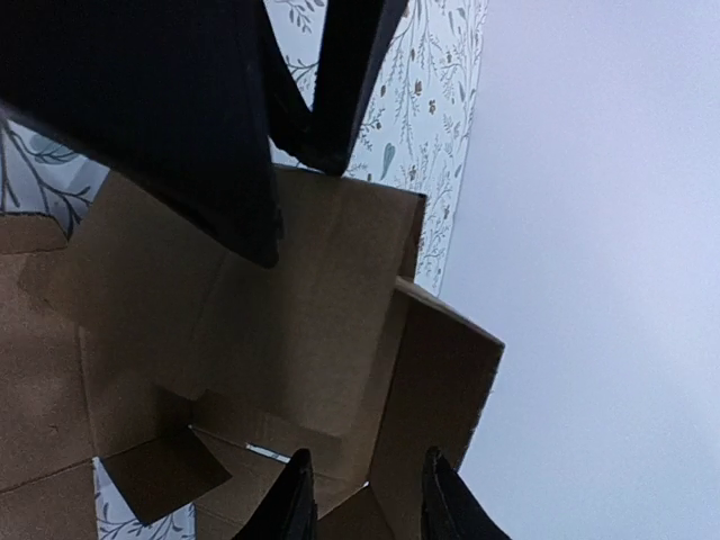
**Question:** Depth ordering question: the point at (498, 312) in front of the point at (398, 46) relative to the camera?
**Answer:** No.

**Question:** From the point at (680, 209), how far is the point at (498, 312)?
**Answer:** 27.5 cm.

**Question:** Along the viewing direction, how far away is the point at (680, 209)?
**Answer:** 35.1 cm.

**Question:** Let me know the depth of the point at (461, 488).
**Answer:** 7.0 cm.

